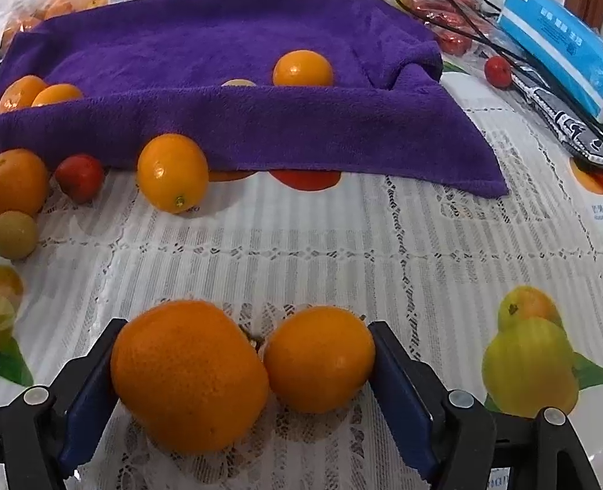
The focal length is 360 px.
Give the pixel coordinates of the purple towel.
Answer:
(219,69)

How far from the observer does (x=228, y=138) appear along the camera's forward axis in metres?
0.16

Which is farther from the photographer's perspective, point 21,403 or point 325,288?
point 325,288

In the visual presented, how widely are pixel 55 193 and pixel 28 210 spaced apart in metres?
0.02

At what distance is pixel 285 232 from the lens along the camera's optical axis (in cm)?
15.0

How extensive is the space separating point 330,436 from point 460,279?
0.08m

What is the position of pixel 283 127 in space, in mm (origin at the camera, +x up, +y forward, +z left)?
(54, 157, 7)

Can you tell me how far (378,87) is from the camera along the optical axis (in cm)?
20.2

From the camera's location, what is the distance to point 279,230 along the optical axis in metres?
0.15

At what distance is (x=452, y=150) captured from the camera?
0.16 meters

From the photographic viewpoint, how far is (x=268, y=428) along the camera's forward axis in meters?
0.10

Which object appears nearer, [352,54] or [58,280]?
[58,280]

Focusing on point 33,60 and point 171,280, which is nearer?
point 171,280

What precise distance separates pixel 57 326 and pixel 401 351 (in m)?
0.13

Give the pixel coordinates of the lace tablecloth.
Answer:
(300,232)

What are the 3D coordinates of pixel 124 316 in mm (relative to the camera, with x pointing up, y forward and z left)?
(-28, 122, 66)

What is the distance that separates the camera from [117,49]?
254 mm

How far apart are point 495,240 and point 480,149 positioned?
4.7cm

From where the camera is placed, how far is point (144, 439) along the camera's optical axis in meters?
0.09
